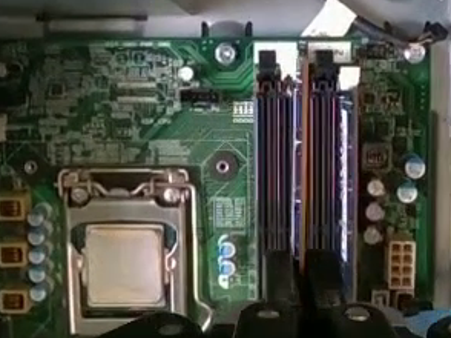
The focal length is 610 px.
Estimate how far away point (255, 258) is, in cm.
23.8
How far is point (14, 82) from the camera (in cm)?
23.3
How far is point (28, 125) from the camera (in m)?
0.235
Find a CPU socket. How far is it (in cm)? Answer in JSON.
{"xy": [132, 217], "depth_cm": 23.3}
